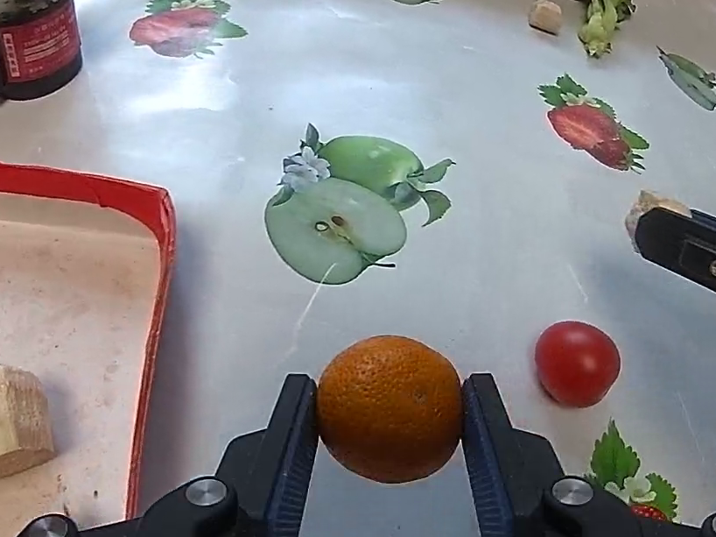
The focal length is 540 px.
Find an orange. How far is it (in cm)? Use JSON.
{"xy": [387, 397], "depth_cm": 11.0}
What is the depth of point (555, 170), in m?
0.287
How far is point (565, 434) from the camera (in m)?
0.193
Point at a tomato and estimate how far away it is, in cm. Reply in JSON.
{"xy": [577, 357], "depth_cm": 19.4}
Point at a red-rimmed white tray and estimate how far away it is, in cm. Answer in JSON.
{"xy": [61, 279], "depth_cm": 18.1}
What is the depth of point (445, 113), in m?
0.296
